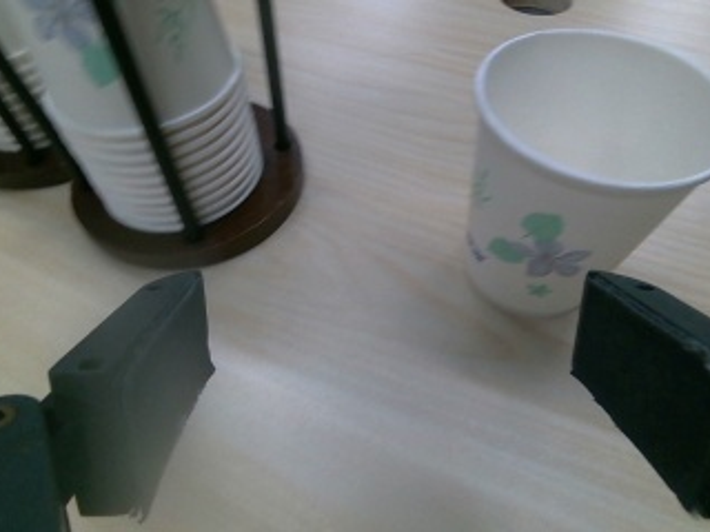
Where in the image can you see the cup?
(589,167)

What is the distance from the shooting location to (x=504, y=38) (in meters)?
0.306

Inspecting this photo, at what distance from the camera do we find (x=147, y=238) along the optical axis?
0.646 feet

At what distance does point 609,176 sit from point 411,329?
0.308ft

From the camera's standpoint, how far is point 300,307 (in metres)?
0.191

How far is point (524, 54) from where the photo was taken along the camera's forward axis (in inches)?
6.31

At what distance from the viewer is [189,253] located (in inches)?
7.64

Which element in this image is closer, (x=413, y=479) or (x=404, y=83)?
(x=413, y=479)

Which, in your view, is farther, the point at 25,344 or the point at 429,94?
the point at 429,94

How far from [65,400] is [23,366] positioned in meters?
0.146

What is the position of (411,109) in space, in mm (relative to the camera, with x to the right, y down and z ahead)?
(31, -86, 264)

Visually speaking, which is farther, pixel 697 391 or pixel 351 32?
pixel 351 32

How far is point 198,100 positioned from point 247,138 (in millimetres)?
35

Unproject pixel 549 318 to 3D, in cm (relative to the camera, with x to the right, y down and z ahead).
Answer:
(7.4, 2.0, 18.6)

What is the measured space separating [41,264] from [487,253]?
0.612 feet

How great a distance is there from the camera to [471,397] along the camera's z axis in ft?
0.552

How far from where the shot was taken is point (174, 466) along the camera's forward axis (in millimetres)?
156

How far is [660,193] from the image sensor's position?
12.0cm
